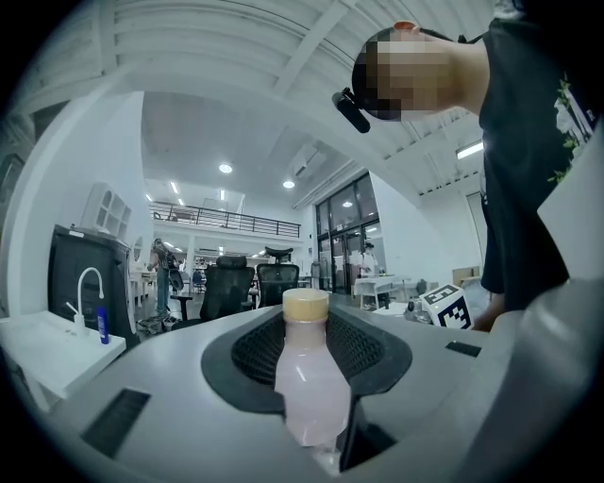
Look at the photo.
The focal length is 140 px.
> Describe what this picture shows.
A fisheye view of a bright white workspace shows a bottle with a yellowish cap in front of the camera, a person in a dark shirt leaning in at the right, and office chairs and a railed upper level in the background.
> Tell me the distance from the viewpoint to the spot at (330, 256). Round it. Reply in plain English.
The distance from the camera to the spot at (330, 256) comes out to 6.4 m.
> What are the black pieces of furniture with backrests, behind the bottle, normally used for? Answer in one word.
Sitting
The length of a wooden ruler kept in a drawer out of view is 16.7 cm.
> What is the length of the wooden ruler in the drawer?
16.7 cm
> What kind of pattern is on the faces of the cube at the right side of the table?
It has a blocky black-and-white pattern, like a square coded marker.
